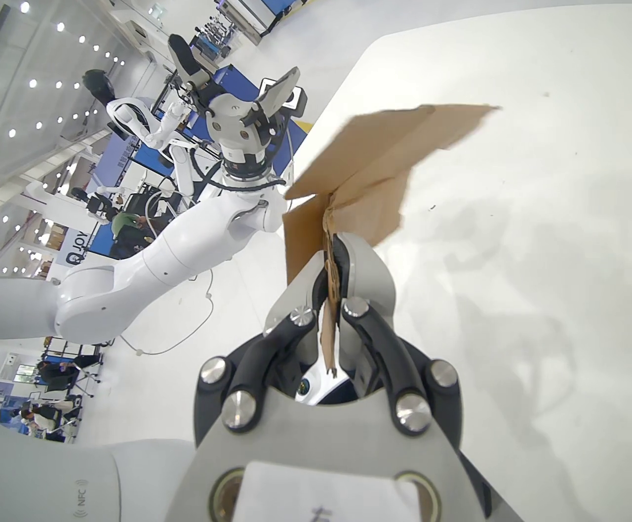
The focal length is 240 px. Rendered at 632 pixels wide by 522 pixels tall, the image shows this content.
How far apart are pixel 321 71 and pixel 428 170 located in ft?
9.102

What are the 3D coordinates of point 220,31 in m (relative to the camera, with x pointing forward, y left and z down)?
(5.241, 2.523, -5.078)

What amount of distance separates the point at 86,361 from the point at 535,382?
572.9 centimetres

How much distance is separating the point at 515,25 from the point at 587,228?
39.0cm

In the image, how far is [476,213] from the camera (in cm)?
30.6

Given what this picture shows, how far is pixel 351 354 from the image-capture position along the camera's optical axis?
9.0 centimetres

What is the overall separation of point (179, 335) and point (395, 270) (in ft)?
8.893

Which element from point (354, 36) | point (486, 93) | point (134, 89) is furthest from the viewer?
point (134, 89)

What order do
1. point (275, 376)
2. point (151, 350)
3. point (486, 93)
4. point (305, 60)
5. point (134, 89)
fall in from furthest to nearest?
point (134, 89), point (305, 60), point (151, 350), point (486, 93), point (275, 376)

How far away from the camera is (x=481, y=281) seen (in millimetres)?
274

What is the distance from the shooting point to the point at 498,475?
200mm

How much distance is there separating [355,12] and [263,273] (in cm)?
306.8

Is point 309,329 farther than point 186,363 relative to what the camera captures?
No

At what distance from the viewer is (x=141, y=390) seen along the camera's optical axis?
242.7cm

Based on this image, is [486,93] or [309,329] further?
[486,93]

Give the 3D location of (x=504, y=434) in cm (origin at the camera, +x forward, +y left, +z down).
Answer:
(21.0, -16.6, 17.6)

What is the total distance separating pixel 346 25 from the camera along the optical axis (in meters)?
2.577

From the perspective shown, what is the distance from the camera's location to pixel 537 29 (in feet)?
1.129

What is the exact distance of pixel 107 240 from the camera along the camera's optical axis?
3750 millimetres

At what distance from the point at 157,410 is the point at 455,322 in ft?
9.599

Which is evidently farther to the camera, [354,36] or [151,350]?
[151,350]

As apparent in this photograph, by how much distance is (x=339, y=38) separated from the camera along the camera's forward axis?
100.35 inches

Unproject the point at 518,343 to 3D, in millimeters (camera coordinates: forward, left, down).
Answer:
(232, -191, 96)
